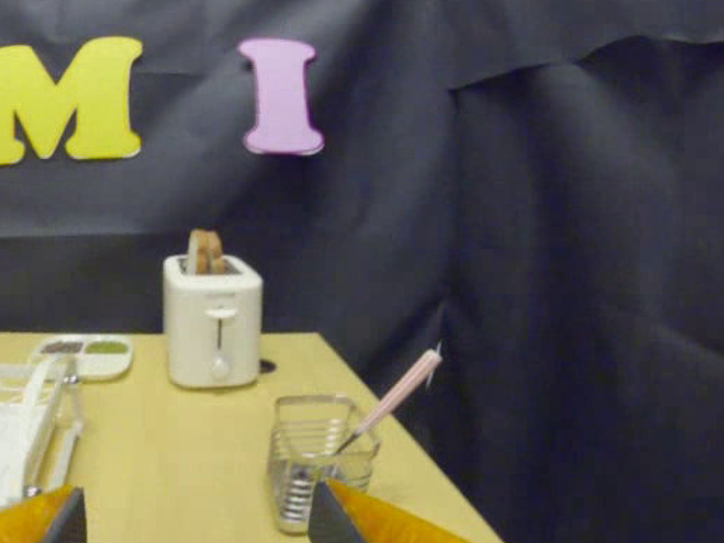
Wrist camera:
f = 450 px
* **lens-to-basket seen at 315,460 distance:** 11.8 in.
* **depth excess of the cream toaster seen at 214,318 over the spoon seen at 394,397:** 9.2 in.
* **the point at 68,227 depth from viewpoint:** 27.6 in.
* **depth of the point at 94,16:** 25.4 in.
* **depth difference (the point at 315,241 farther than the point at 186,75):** 7.1 in.
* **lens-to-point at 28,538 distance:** 2.8 in.
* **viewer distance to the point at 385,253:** 39.3 in.
